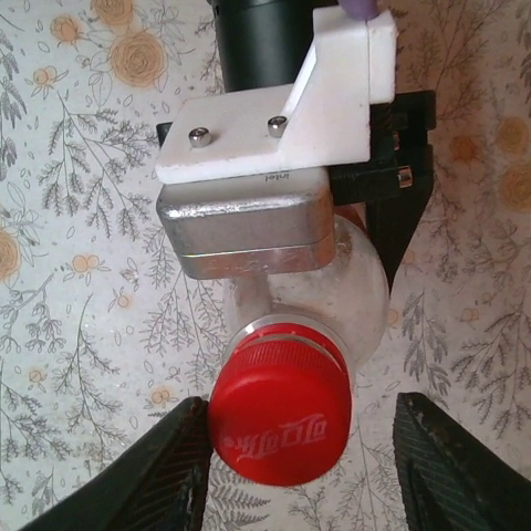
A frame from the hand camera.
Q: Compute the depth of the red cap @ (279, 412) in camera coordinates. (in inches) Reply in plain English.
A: Seen from the camera, the red cap @ (279, 412) lies at a depth of 3.3in.
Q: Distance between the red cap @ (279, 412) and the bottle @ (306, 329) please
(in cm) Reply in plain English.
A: distance from the red cap @ (279, 412) to the bottle @ (306, 329) is roughly 2.2cm
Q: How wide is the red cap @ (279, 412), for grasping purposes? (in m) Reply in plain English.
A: The real-world width of the red cap @ (279, 412) is close to 0.028m.
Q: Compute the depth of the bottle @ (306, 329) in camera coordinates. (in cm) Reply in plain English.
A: The range from the camera to the bottle @ (306, 329) is 10.0cm.
